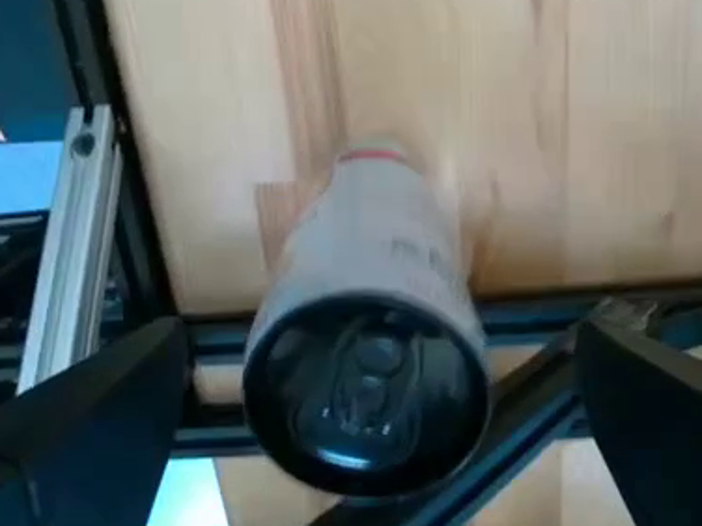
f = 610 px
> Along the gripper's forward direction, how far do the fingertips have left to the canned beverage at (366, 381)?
The canned beverage at (366, 381) is 1.8 cm ahead.
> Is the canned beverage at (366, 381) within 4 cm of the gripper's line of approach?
Yes
